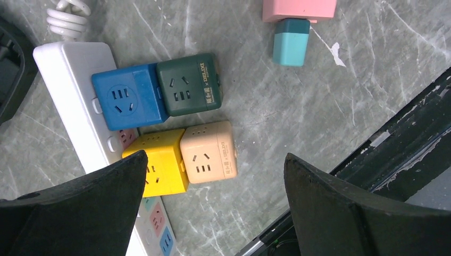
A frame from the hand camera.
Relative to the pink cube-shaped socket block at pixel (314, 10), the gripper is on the left.
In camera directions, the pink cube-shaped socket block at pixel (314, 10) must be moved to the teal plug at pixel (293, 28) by 15 millimetres left, 11 millimetres down and 13 millimetres forward.
